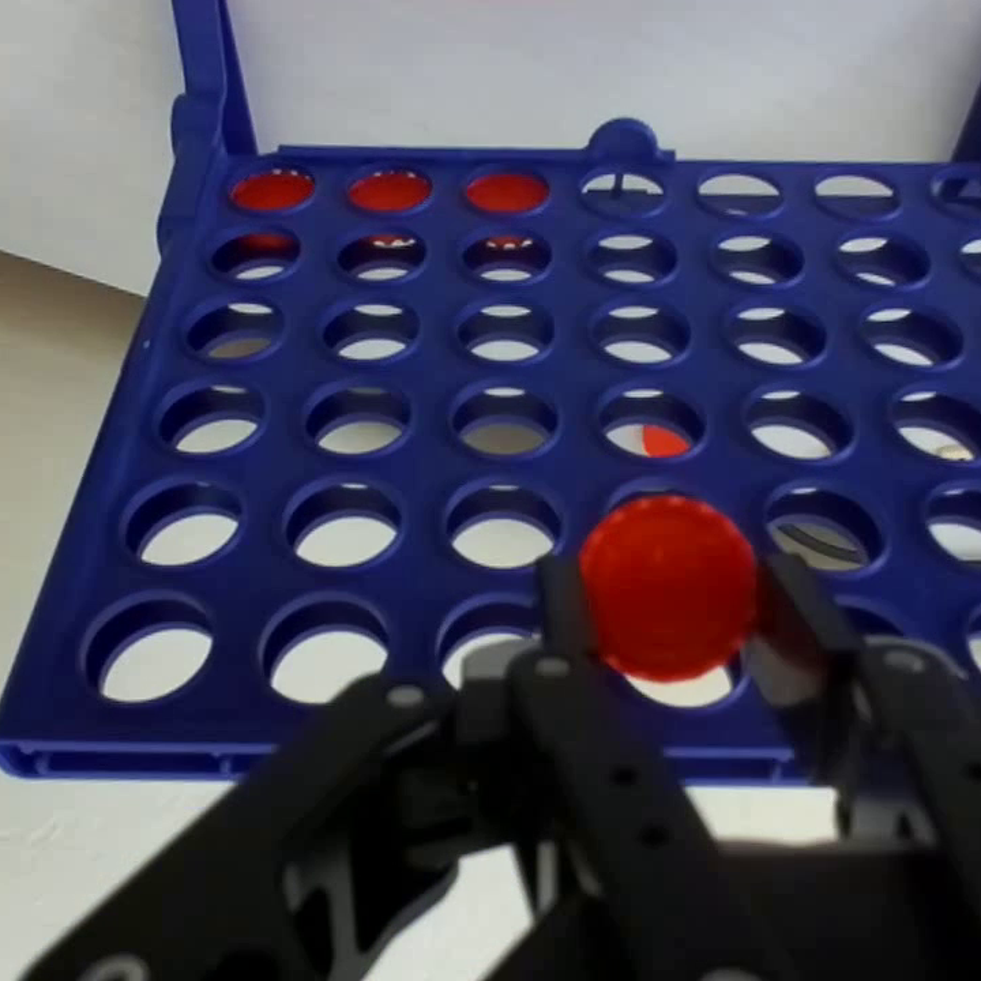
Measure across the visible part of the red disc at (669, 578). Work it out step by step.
True size ≈ 3.2 cm
Edges: (654, 494), (689, 679)
Size in the image = sqrt((689 - 654)^2 + (679 - 494)^2) = 188 px
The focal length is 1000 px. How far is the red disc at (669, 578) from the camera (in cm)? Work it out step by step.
Distance from the camera = focal length * true size / size in the image = 1000 * 3.2 / 188 = 17.0 cm
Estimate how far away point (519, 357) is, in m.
0.262
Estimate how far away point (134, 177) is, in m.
0.366
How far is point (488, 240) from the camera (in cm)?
28.5
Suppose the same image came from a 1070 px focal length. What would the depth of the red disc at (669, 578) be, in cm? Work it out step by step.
Distance from the camera = focal length * true size / size in the image = 1070 * 3.2 / 188 = 18.2 cm
